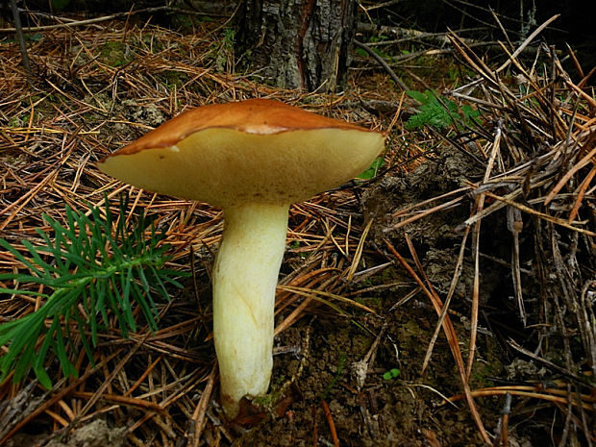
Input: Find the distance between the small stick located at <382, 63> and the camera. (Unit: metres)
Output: Roughly 0.527 metres.
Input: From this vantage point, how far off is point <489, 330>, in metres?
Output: Close to 0.239 metres.
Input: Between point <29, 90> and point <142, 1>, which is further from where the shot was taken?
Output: Point <142, 1>, by depth.
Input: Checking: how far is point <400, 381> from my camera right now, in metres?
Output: It's 0.228 metres away.
